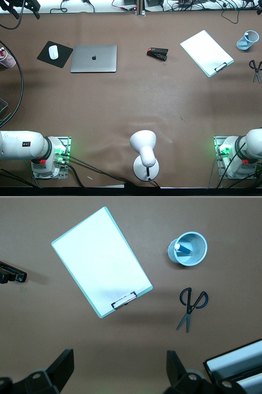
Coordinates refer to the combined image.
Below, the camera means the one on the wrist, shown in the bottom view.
> How wide is the clipboard at (99, 259) from the gripper's point of view?
Roughly 8.7 in.
> distance from the clipboard at (99, 259) to the blue marker at (183, 248)?
Roughly 10.5 in.
